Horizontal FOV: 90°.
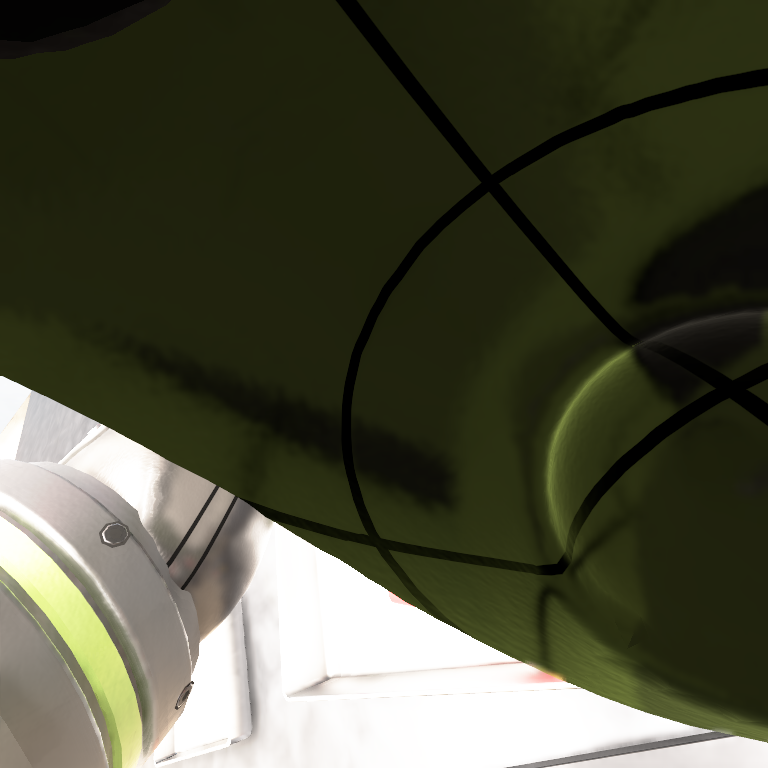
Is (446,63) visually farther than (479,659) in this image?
No

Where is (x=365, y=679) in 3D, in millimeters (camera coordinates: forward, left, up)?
(348, 17, -268)

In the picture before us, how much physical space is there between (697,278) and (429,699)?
1.346 feet

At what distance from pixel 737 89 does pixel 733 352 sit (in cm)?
1.2

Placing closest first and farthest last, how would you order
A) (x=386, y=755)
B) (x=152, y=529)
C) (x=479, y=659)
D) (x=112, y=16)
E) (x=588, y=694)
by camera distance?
(x=112, y=16)
(x=152, y=529)
(x=588, y=694)
(x=479, y=659)
(x=386, y=755)

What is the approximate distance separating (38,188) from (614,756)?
1.212 ft

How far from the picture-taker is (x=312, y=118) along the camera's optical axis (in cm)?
2.3

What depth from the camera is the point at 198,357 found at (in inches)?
0.87

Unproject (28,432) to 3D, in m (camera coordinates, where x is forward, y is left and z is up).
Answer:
(1.477, 1.368, -0.187)

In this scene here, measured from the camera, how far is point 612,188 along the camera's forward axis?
23mm

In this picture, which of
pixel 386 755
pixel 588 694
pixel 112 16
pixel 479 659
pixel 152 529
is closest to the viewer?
pixel 112 16

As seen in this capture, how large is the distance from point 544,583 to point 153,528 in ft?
0.21

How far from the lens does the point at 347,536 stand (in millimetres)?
20

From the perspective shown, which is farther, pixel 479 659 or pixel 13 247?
pixel 479 659

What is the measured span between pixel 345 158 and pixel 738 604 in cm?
3.1

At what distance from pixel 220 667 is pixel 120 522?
0.57 metres

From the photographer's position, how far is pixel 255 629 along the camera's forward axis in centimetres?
47.2

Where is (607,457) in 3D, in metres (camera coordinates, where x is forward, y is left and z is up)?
(0.021, -0.012, -0.004)

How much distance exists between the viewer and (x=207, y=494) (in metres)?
0.07

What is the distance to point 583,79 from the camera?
0.79 inches

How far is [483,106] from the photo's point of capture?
0.89 inches

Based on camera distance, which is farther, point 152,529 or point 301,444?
point 152,529

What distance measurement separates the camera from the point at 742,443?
17 millimetres
